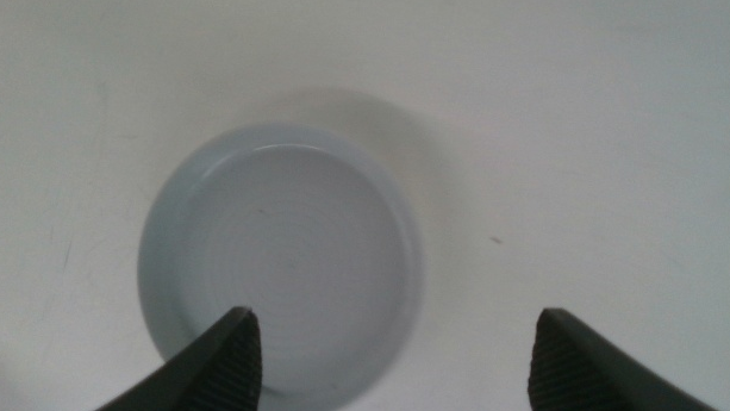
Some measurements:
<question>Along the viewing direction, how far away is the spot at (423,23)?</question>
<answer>around 0.327 meters</answer>
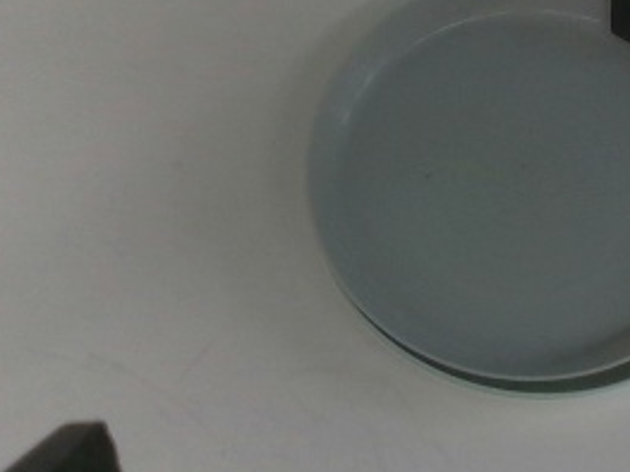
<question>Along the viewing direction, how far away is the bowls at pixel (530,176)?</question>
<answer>around 0.465 meters</answer>
